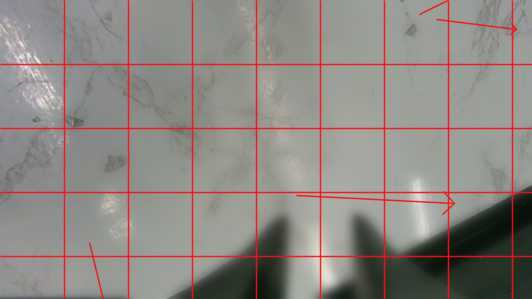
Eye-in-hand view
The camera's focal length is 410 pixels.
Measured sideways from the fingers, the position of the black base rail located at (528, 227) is 18.1 cm to the right.
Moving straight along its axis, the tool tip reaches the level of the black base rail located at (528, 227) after 11.3 cm.
